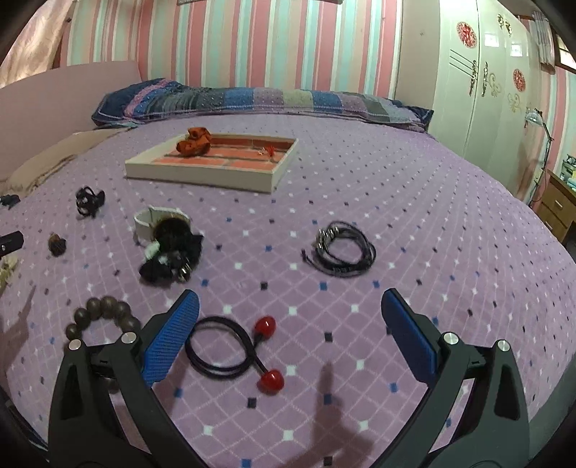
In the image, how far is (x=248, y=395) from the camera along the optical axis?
120 millimetres

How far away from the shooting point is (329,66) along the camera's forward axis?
4.688 ft

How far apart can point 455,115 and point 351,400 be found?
173.7 centimetres

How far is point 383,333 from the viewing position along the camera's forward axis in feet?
0.517

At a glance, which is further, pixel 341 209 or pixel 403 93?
pixel 403 93

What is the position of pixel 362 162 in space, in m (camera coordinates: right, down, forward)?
(0.184, -0.165, 0.509)

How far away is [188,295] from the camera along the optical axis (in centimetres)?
10.2

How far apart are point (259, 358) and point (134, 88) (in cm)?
181.8

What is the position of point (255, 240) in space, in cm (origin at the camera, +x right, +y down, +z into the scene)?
(-3.5, 1.2, 24.1)

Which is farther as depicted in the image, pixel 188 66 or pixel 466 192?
pixel 188 66

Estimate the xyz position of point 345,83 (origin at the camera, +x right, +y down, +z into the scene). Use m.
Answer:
(0.480, -1.205, 1.511)

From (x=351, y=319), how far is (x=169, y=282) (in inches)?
6.50

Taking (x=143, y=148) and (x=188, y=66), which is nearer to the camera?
(x=143, y=148)

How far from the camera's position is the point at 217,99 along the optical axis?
1.036 metres

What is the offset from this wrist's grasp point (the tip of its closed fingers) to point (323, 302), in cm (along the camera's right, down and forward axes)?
(2.9, 2.6, 5.2)

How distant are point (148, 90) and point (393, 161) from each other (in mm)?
1581

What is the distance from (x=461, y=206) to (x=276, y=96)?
41.76 inches

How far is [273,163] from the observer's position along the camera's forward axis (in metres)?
0.442

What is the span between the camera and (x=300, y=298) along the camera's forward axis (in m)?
0.183

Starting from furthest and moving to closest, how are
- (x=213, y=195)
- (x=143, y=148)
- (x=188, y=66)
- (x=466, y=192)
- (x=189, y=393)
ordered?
1. (x=188, y=66)
2. (x=143, y=148)
3. (x=466, y=192)
4. (x=213, y=195)
5. (x=189, y=393)

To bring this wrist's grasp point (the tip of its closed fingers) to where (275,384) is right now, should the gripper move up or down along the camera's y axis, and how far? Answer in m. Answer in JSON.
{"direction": "down", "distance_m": 0.064}

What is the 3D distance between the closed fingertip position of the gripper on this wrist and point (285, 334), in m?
0.052

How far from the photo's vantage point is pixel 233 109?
1.043 metres

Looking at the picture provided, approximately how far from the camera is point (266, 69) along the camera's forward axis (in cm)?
143.6

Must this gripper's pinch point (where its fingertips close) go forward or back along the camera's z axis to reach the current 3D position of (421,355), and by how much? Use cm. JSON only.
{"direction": "back", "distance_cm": 6.6}

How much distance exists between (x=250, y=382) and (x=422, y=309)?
16.4cm

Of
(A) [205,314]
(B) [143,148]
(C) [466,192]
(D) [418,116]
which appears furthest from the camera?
(D) [418,116]
